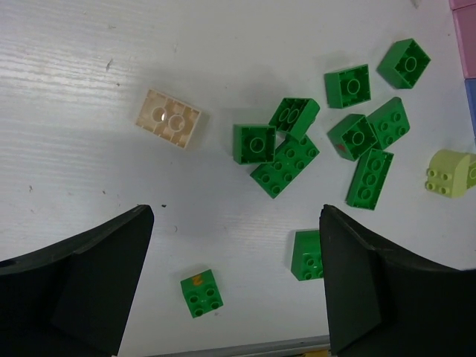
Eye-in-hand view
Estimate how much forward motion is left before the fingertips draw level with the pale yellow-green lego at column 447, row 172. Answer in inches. 5.1 inches
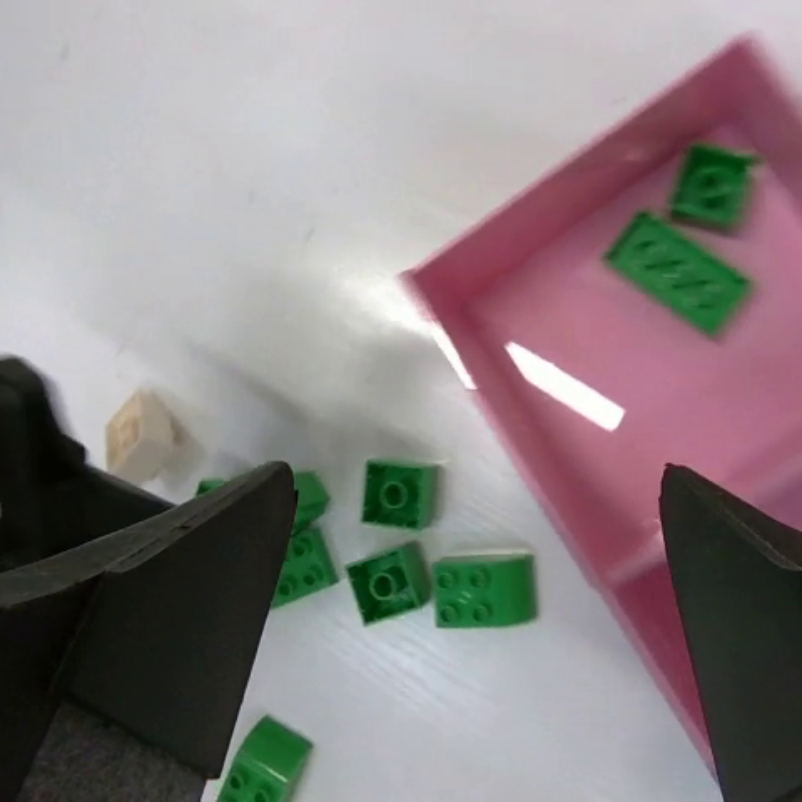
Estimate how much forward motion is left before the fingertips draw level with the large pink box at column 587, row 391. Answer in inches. 5.2 inches
